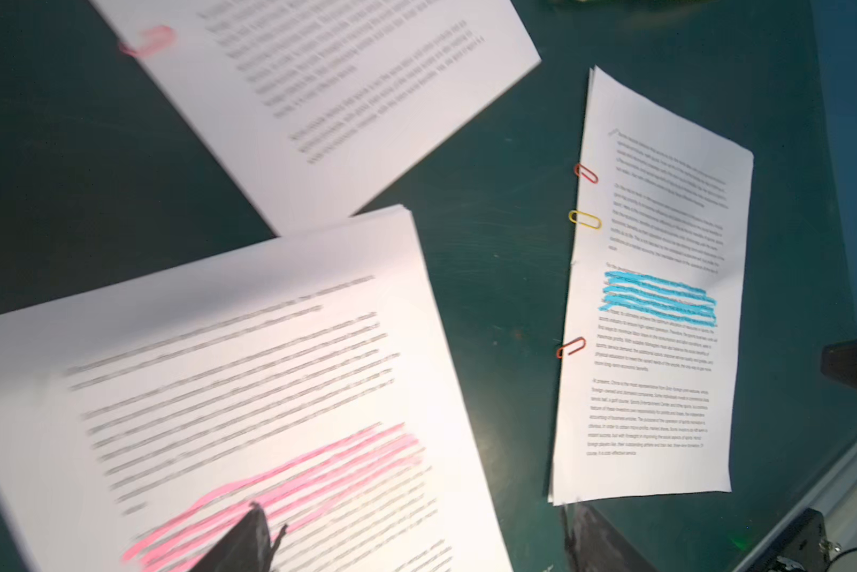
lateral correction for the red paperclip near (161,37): left 12 cm
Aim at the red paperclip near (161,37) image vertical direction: up
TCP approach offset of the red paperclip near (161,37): 14 cm
